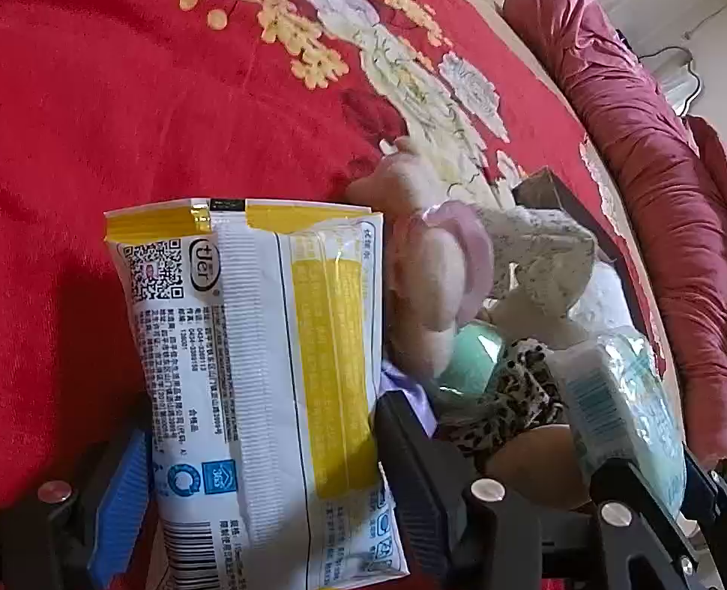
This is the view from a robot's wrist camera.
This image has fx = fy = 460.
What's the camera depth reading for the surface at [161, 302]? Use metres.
0.097
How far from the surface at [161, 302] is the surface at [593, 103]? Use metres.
1.218
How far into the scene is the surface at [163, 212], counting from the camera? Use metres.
0.104
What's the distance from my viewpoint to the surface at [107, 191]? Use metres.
0.130
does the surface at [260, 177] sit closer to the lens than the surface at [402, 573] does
No.
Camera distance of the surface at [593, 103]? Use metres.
1.005
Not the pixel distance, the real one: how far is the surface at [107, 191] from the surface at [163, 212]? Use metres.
0.044
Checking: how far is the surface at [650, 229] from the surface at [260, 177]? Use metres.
1.009
